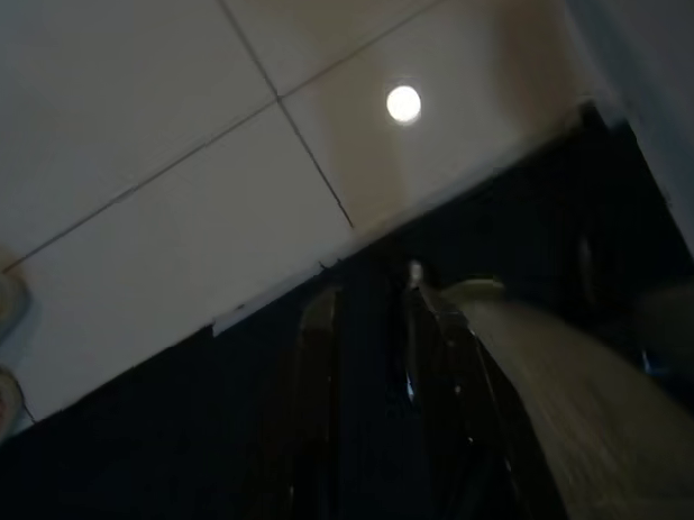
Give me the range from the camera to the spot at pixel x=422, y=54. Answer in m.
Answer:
0.606m.
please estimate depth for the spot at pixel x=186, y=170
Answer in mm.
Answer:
Estimated at 627mm.
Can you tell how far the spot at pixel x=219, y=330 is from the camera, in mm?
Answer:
638mm, roughly.
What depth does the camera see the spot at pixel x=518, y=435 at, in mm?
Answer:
Approximately 69mm.
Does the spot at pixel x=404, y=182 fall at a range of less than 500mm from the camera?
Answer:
No
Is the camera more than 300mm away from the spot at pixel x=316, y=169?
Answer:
Yes
